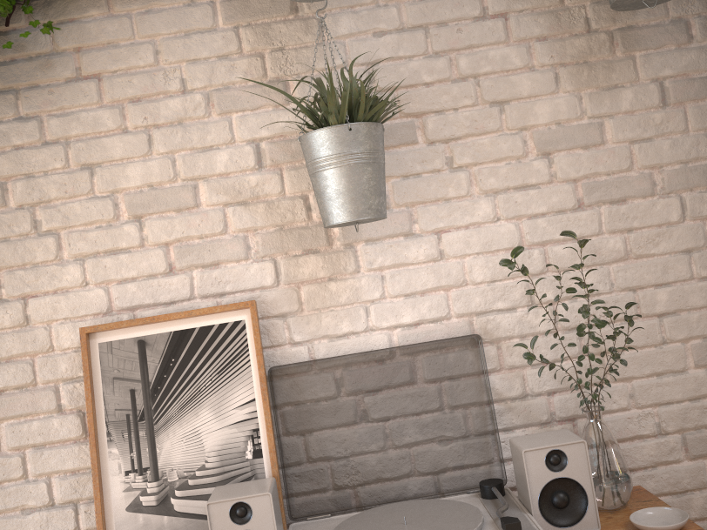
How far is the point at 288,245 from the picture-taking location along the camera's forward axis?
1.85 m

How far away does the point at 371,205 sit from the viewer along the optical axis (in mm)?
1625

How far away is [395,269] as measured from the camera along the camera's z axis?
1.86m

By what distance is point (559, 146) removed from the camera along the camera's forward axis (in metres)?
1.87

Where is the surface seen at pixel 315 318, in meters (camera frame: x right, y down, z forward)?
(-0.09, 0.13, 1.85)

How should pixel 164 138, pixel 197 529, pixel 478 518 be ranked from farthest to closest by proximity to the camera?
pixel 164 138 → pixel 197 529 → pixel 478 518

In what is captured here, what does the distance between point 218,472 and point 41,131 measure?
0.91 metres

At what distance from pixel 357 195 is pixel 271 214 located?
319 mm

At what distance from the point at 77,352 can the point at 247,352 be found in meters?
0.41

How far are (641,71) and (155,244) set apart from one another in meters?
1.26

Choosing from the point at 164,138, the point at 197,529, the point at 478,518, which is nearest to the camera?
the point at 478,518

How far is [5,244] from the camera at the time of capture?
184cm

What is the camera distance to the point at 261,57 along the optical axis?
6.10 ft

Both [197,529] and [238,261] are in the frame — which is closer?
[197,529]

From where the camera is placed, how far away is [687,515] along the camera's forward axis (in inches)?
61.1

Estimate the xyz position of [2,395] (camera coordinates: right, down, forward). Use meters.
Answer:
(-0.83, 0.31, 1.83)

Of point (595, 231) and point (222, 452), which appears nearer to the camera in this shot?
point (222, 452)

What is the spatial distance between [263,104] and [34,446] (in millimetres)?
978

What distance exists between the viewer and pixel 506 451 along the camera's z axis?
186 centimetres

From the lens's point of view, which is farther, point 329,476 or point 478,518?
point 329,476

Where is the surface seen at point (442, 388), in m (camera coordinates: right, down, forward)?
(0.21, 0.29, 1.84)

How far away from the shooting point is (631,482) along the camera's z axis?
5.57ft

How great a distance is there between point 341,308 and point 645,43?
0.99 m
